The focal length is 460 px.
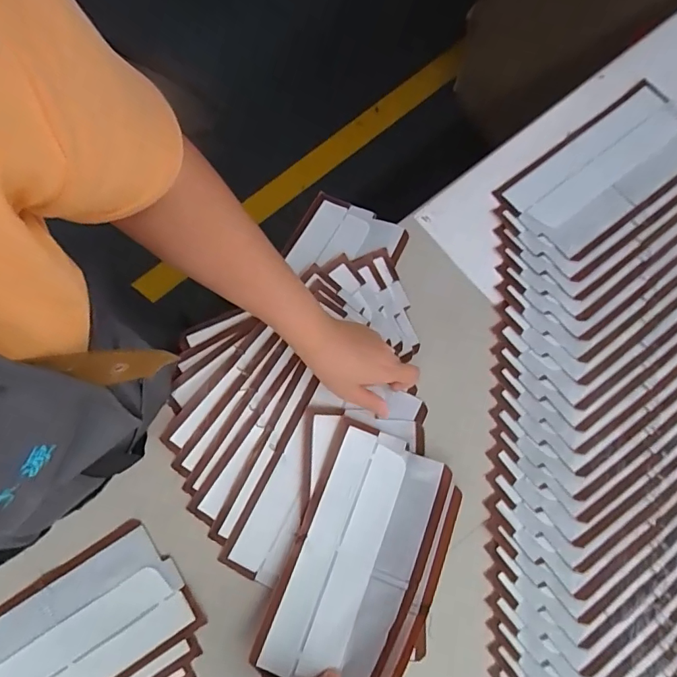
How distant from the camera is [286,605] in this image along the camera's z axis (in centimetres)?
41.8

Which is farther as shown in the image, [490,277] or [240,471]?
[490,277]

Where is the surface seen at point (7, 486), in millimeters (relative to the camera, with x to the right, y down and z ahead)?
(-148, 66, 204)

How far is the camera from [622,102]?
57.6 centimetres

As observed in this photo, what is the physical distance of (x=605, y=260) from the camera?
51.7cm

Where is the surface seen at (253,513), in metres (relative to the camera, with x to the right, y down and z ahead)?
(-0.086, 0.178, 0.457)

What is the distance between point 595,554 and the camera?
43.2cm

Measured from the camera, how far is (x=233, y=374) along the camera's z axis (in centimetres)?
49.0

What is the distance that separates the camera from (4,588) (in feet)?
1.435

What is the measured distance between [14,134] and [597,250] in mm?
535

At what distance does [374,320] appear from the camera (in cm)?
51.3

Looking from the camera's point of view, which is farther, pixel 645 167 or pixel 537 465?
pixel 645 167

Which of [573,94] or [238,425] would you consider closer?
[238,425]

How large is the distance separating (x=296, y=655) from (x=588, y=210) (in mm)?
555

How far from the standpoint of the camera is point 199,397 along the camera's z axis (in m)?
0.489

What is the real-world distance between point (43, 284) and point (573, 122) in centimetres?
59.8

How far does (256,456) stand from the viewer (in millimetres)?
472

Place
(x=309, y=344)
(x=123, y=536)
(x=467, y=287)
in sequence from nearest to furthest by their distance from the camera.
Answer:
(x=309, y=344) → (x=123, y=536) → (x=467, y=287)

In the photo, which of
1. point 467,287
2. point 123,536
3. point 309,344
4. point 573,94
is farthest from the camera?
point 573,94

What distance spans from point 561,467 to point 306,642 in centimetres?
30.0

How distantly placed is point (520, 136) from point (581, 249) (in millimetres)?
156

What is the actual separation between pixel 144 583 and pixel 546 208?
58.8 centimetres

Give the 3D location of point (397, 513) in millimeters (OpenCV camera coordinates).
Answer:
(59, 175, 447)
